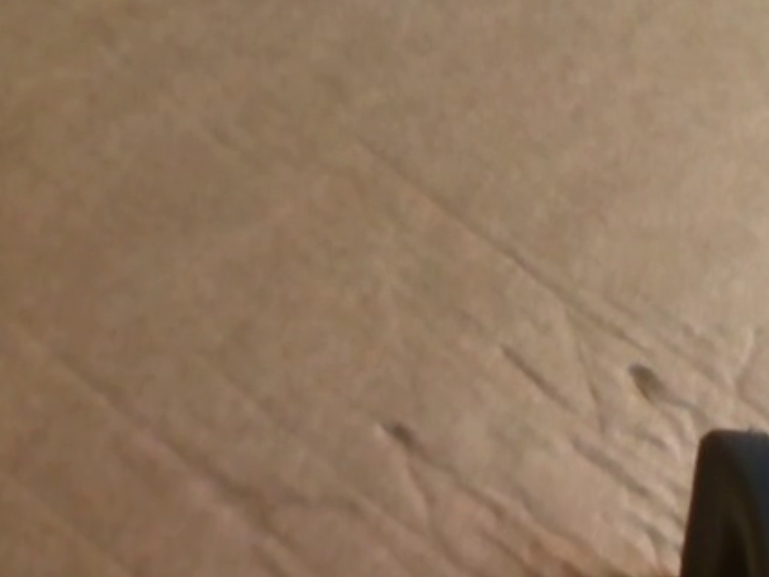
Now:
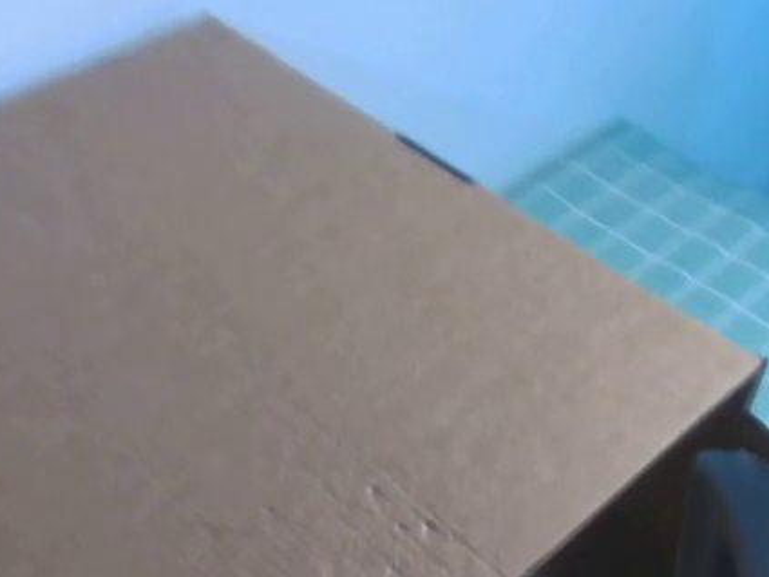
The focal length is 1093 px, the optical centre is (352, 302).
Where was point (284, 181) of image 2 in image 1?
out of view
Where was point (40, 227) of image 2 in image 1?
out of view
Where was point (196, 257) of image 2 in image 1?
out of view
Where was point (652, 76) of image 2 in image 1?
out of view
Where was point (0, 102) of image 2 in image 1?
out of view
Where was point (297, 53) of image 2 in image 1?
out of view
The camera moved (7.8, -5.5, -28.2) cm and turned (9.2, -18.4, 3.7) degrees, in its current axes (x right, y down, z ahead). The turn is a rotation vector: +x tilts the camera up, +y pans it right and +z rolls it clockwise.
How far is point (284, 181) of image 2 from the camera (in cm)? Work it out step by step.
In image 1: out of view, so can't triangulate
Estimated depth: about 48.7 cm
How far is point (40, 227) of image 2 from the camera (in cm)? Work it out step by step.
In image 1: out of view, so can't triangulate
Estimated depth: about 46.2 cm
